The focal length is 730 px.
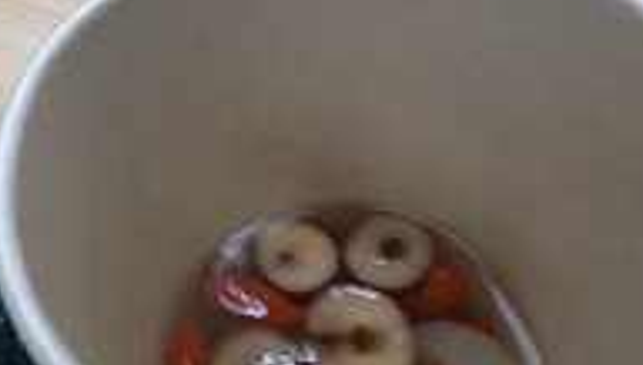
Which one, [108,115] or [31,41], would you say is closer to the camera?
[108,115]

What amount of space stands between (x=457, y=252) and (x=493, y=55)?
4.5 centimetres

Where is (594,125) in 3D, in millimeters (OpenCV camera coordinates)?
(35, -7, 95)

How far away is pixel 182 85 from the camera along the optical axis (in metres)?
0.103

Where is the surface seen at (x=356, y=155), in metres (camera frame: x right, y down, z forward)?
(0.006, -0.005, 0.136)

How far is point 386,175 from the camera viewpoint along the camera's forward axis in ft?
0.456

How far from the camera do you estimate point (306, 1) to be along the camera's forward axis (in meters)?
0.105

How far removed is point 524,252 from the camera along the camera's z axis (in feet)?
0.401

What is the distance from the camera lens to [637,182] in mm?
89

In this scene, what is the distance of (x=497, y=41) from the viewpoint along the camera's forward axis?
102 mm

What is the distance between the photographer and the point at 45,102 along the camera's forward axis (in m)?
0.078

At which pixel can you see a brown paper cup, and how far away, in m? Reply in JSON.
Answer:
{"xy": [376, 118], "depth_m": 0.127}

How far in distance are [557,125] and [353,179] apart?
0.160 ft

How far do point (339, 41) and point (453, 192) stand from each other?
0.124 ft

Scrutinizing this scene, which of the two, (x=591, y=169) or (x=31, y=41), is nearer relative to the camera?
(x=591, y=169)

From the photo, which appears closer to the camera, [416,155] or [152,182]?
[152,182]

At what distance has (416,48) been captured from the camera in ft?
0.365
